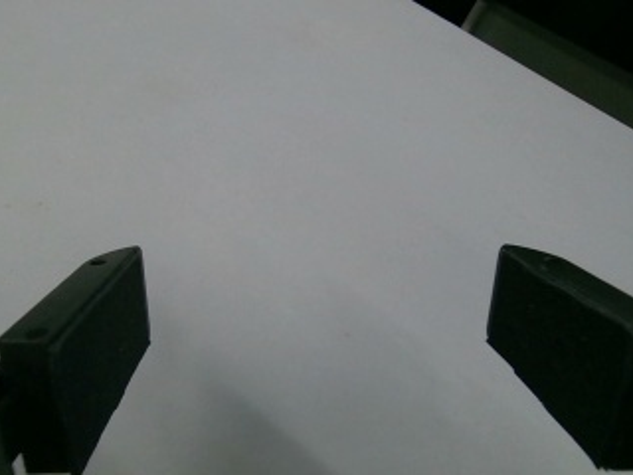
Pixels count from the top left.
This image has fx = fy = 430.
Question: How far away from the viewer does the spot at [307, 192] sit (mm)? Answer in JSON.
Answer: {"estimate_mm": 206}

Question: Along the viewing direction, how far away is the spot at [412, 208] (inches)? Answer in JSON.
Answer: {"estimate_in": 8.9}

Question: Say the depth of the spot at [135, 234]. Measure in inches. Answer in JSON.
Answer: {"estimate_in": 6.2}

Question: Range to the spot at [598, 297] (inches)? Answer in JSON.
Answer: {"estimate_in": 3.0}

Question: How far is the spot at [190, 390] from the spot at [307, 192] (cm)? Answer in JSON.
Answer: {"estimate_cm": 10.7}

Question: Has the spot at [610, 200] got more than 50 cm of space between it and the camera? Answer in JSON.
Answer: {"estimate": false}

